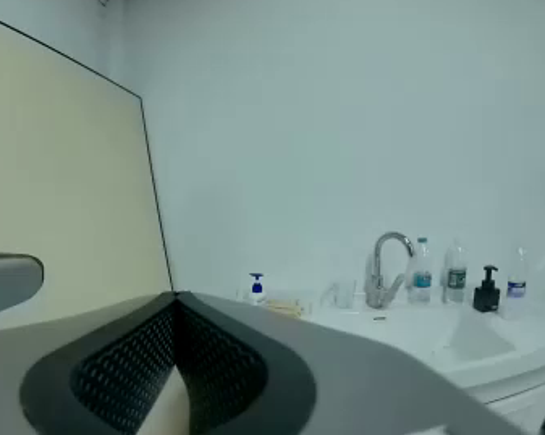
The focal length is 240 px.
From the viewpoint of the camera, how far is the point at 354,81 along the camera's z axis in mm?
934

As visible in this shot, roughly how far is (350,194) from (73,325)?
0.981 meters

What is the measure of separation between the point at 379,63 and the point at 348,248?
2.424 feet

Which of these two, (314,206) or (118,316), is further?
(314,206)

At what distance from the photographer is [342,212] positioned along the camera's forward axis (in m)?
0.973

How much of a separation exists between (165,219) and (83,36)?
117.3 centimetres

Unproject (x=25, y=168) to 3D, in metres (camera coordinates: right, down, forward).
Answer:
(-0.755, -0.130, 0.490)

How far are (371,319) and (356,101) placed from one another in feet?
2.594

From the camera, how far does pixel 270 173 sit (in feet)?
3.302

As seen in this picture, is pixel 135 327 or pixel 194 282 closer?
pixel 135 327

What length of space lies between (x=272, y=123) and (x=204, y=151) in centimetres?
32.5

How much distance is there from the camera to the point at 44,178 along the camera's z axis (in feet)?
1.824

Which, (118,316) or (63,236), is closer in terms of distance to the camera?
(118,316)

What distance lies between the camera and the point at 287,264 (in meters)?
1.013

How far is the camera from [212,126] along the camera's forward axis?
3.383 feet

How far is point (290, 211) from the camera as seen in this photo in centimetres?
100.2

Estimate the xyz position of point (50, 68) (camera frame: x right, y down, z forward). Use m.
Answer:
(-0.851, -0.598, 0.587)

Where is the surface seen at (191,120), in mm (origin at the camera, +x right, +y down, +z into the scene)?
(-363, -458, 1045)

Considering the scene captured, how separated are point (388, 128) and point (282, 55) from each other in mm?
537

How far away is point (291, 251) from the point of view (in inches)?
39.73

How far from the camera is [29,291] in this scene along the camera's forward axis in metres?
0.101
